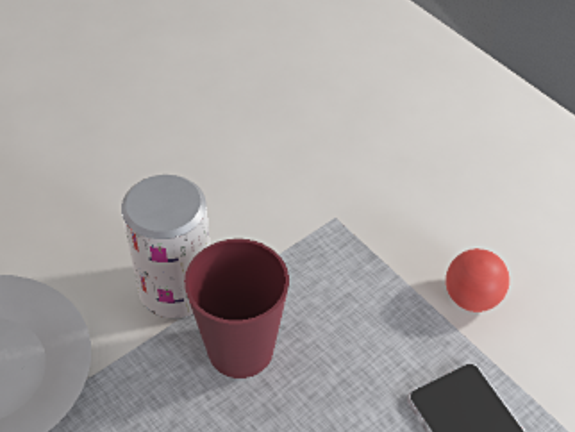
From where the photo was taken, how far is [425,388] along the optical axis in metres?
0.746

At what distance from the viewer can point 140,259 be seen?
0.736 metres

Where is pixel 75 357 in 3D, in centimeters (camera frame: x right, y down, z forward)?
(-17.4, 11.8, 75.6)

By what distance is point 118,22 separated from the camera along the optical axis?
104.4 cm

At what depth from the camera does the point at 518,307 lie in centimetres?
80.8

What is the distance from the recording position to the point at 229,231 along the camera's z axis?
85.9cm

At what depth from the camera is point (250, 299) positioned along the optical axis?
0.765 metres

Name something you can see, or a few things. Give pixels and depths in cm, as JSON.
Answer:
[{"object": "ball", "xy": [477, 281], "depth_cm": 76.4}, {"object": "cup", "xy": [238, 293], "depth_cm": 76.2}]

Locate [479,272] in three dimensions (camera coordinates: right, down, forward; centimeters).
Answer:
(16.5, 4.8, 76.5)

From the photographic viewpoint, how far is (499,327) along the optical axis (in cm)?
79.4

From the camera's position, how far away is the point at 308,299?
0.811m
